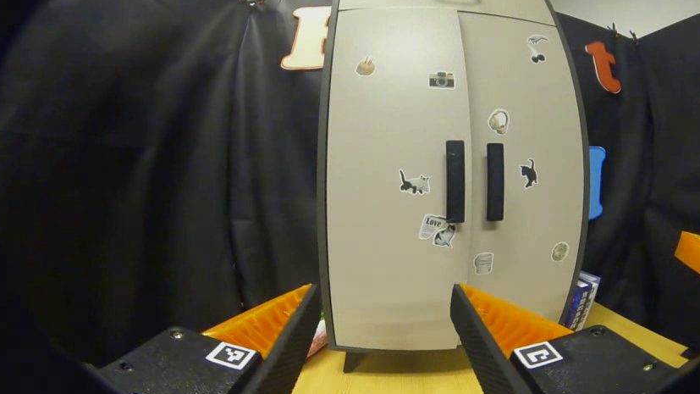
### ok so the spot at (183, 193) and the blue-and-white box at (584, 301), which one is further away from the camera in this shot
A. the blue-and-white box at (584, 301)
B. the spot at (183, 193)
B

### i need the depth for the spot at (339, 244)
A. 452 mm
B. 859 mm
A

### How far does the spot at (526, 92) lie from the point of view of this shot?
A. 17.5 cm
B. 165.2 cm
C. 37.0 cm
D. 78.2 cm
C

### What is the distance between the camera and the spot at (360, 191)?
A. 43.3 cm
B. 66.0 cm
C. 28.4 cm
A

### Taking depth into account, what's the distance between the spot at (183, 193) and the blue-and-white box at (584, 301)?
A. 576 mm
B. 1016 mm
B

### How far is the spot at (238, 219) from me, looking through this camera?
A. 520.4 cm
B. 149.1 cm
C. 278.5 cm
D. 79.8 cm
D

